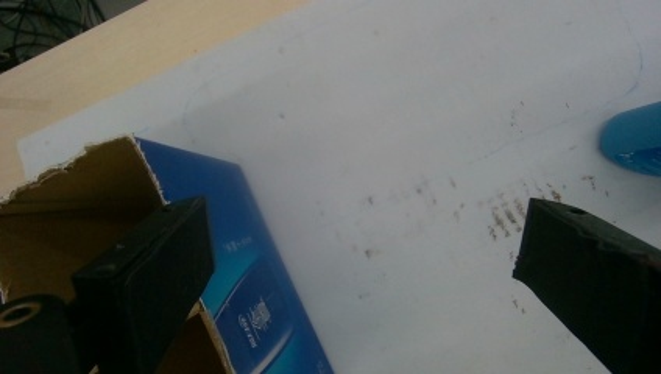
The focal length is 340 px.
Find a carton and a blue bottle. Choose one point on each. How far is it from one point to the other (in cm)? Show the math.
Carton: at (247, 334), depth ~ 19.7 cm
Blue bottle: at (630, 144), depth ~ 26.8 cm
Difference in the image plane ~ 31.4 cm
Depth difference = 26.8 - 19.7 = 7.1 cm
Total distance = sqrt(difference in the image plane**2 + depth difference**2) = sqrt(31.4**2 + 7.1**2) = 32.2 cm
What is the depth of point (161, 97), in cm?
33.6
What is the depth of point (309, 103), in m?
0.33
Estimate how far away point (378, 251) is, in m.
0.32
